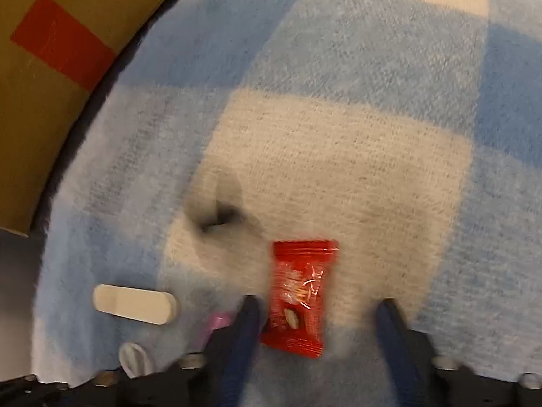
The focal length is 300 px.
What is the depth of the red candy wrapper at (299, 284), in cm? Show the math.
Real size ≈ 4.4 cm
Edge pixels: (289, 350), (306, 241)
Size in pixels = √((306 − 289)² + (350 − 241)²) = 110 px
Depth = focal length × real size / size in pixels = 300 × 4.4 / 110 = 12.0 cm
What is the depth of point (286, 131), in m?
0.14
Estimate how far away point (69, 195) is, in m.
0.17
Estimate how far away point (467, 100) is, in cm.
12.8
